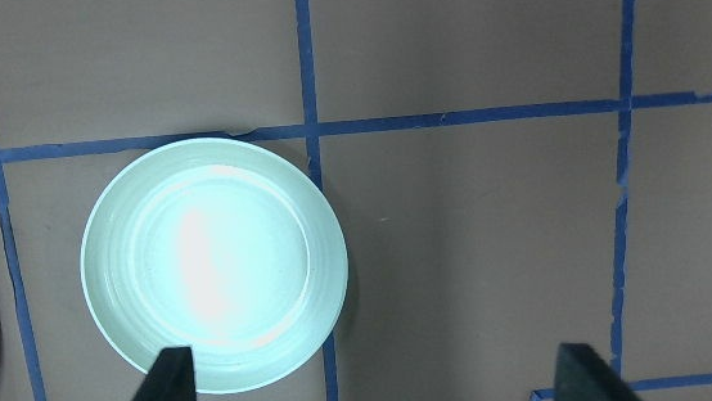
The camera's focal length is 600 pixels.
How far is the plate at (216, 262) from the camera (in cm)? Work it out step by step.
Actual size: about 20.1 cm
Edges: (89, 218), (341, 311)
Size in pixels = sqrt((341 - 89)^2 + (311 - 218)^2) = 269 px
Distance from the camera = focal length * actual size / size in pixels = 600 * 20.1 / 269 = 44.8 cm
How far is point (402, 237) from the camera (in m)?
0.47
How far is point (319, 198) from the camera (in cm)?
44.4
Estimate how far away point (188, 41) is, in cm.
43.7
